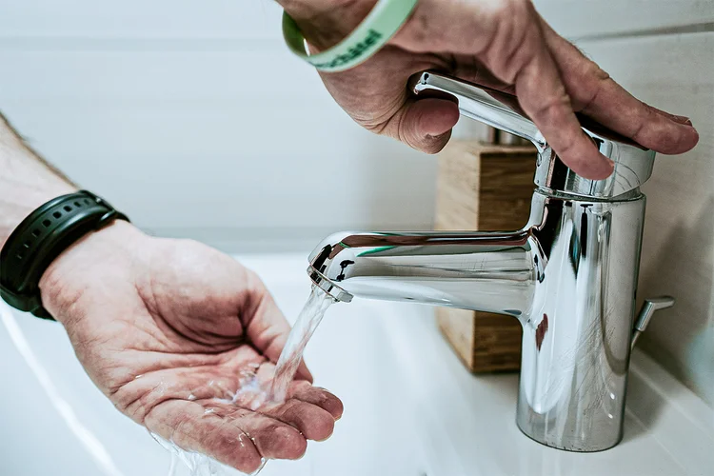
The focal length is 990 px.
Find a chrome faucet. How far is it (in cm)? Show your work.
Position in the image: (530, 275)
Endpoints: (410, 87), (624, 395)
Apparent size = sqrt((624 - 410)**2 + (395 - 87)**2) = 375 px
Physical size ~ 15.8 cm
Depth = focal length * physical size / apparent size = 990 * 15.8 / 375 = 41.7 cm
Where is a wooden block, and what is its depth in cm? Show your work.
Position in the image: (484, 208)
Endpoints: (482, 371), (484, 145)
Apparent size = sqrt((484 - 482)**2 + (371 - 145)**2) = 226 px
Physical size ~ 12.0 cm
Depth = focal length * physical size / apparent size = 990 * 12.0 / 226 = 52.6 cm
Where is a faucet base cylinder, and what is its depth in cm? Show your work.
Position in the image: (581, 323)
Endpoints: (565, 448), (594, 201)
Apparent size = sqrt((594 - 565)**2 + (448 - 201)**2) = 249 px
Physical size ~ 10.8 cm
Depth = focal length * physical size / apparent size = 990 * 10.8 / 249 = 42.9 cm
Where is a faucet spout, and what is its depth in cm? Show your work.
Position in the image: (431, 268)
Endpoints: (309, 261), (534, 272)
Apparent size = sqrt((534 - 309)**2 + (272 - 261)**2) = 225 px
Physical size ~ 9.2 cm
Depth = focal length * physical size / apparent size = 990 * 9.2 / 225 = 40.5 cm
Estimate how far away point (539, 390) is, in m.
0.446
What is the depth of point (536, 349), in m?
0.443
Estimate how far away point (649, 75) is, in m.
0.464
